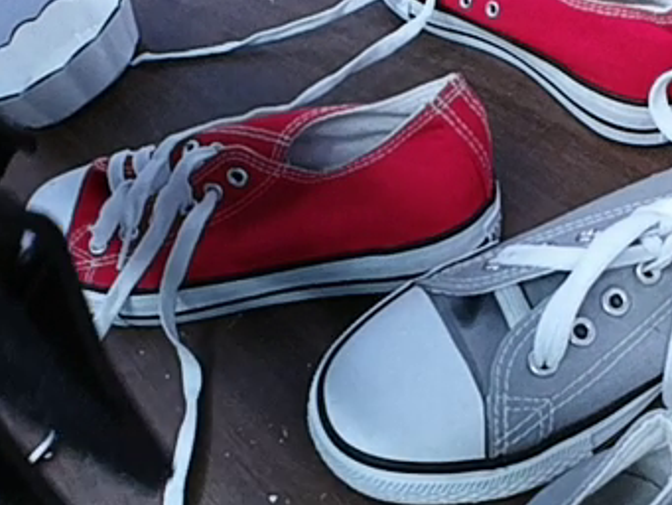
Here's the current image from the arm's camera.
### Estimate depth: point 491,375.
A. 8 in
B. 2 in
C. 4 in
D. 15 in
A.

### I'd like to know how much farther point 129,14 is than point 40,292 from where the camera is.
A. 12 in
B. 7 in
A.

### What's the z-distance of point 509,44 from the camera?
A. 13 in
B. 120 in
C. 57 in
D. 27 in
A.

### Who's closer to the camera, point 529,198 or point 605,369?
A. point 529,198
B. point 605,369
B.

